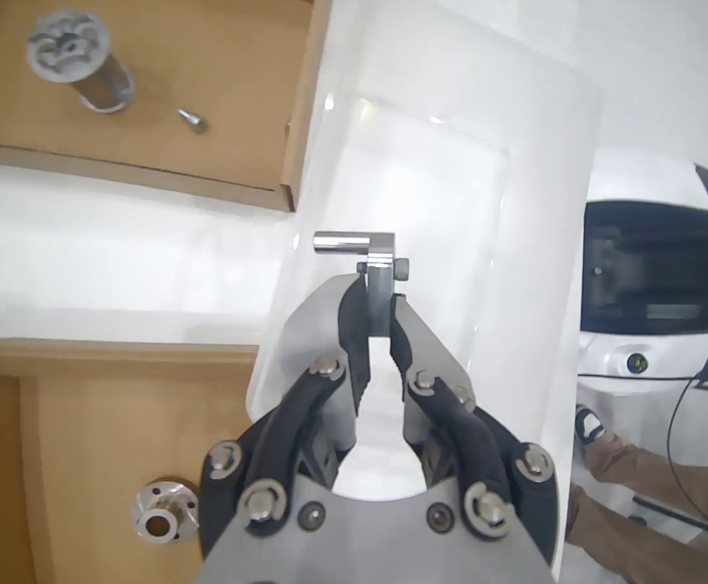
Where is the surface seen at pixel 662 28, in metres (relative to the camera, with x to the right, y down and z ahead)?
(1.284, -1.114, 1.098)

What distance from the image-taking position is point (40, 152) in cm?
21.8

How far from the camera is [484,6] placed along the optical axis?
0.32 m

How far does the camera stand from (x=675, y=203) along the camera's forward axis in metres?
0.62

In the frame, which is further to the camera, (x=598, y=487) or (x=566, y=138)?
(x=598, y=487)

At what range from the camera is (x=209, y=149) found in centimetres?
28.0

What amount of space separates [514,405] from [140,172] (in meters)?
0.41

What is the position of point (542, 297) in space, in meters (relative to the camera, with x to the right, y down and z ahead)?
(0.209, 0.005, 0.331)

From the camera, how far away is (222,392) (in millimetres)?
260

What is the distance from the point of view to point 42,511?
0.755 feet

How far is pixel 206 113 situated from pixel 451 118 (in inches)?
9.28

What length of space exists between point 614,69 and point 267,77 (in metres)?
1.45

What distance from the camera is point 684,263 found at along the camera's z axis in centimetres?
62.4

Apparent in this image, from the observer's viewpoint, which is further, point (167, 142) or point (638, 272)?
point (638, 272)

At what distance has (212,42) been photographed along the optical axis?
280mm

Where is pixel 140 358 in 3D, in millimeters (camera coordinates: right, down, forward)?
(-132, 41, 188)

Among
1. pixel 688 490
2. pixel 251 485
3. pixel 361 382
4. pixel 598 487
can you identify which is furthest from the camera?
pixel 598 487

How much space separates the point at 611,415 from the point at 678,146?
1108 mm

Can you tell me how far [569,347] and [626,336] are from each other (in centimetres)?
46.9

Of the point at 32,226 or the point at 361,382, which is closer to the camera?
the point at 361,382

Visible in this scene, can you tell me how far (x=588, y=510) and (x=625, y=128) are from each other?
131.0cm

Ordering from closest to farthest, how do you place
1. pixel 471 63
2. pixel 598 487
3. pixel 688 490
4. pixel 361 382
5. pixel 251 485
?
pixel 251 485 < pixel 361 382 < pixel 471 63 < pixel 688 490 < pixel 598 487

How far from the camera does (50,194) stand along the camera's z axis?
249mm
